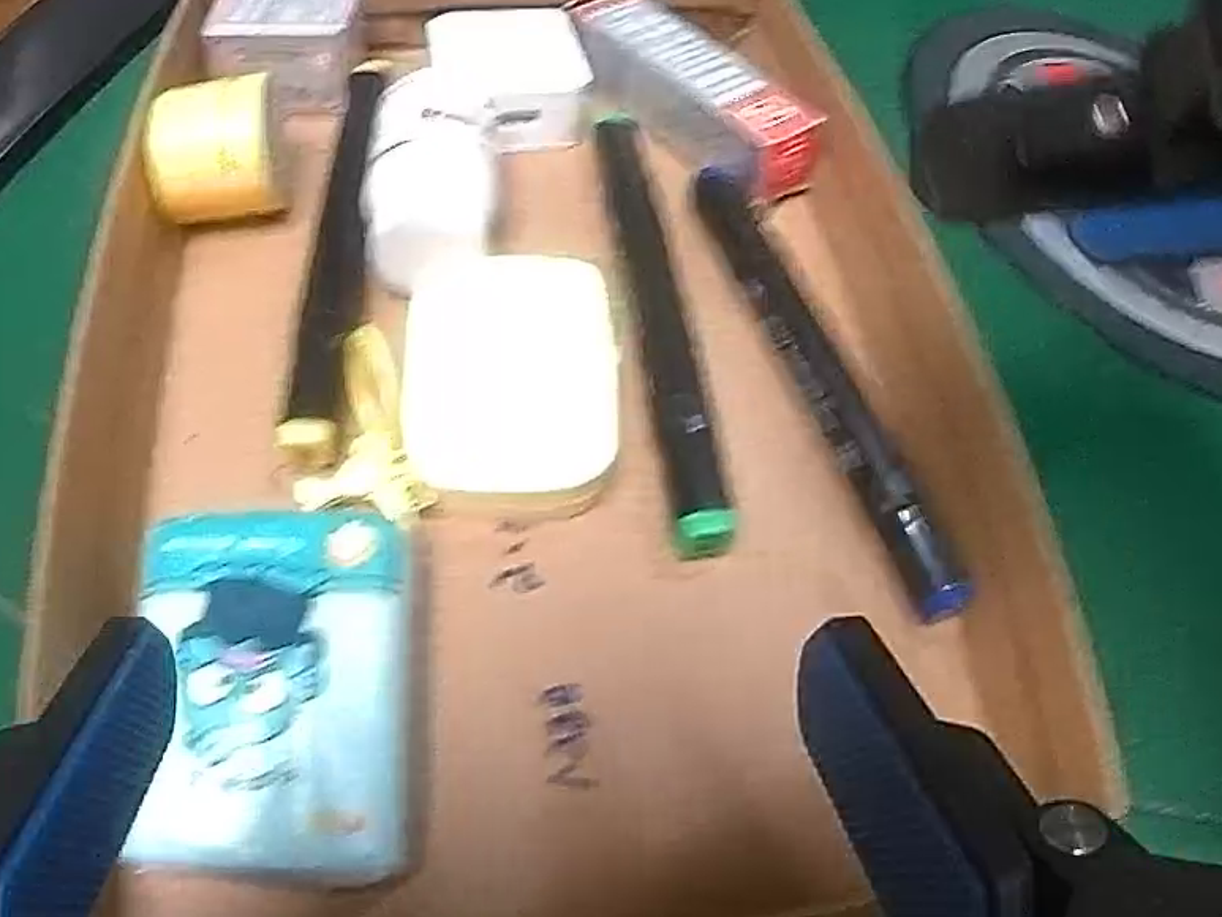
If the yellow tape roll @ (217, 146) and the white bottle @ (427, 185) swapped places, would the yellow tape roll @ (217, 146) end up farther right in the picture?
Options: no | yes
yes
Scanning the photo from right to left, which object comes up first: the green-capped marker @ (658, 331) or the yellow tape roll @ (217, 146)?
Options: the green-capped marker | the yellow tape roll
the green-capped marker
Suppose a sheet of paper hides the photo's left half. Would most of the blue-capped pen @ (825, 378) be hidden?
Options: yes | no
no
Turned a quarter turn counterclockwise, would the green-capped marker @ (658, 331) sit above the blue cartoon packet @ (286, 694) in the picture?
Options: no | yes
yes
